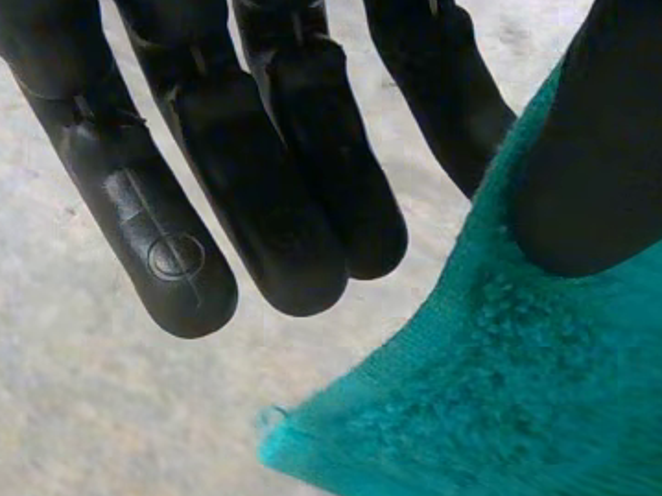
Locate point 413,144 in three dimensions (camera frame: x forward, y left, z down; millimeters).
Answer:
(659, -75, -92)

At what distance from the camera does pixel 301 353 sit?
617 millimetres

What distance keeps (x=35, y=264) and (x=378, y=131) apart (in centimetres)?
30.4

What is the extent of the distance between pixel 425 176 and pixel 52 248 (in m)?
0.317

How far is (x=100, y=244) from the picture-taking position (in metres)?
0.587

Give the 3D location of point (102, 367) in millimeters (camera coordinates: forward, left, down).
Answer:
(579, 180, 96)

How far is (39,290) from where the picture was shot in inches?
22.58

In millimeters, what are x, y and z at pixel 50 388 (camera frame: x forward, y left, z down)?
(569, 217, 110)

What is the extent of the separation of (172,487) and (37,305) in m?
0.179

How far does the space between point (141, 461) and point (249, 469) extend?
3.46 inches

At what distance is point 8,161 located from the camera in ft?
1.895

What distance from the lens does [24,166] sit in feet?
1.903

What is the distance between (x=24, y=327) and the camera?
1.865 feet

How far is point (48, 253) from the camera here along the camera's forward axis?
1.897 feet

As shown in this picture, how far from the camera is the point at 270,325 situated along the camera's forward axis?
0.613m

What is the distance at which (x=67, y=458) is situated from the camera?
566mm
